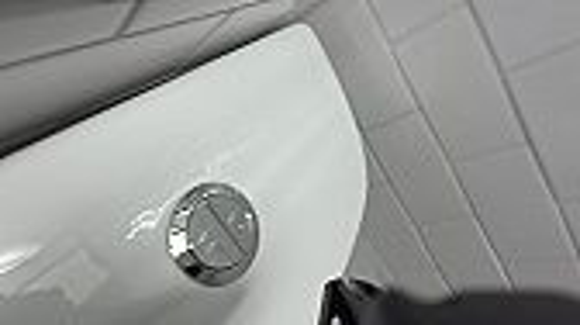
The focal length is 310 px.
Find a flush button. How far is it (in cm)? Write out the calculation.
Location: (212, 240)
Edge pixels: (214, 184), (214, 285)
Apparent size = 285 − 184 = 101 px
Actual size ≈ 5.9 cm
Distance from the camera = focal length × actual size ÷ apparent size = 310 × 5.9 ÷ 101 = 18.1 cm
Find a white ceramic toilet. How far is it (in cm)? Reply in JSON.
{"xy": [243, 126], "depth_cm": 22.8}
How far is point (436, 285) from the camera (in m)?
0.460
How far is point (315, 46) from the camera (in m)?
0.342
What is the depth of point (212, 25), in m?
0.201
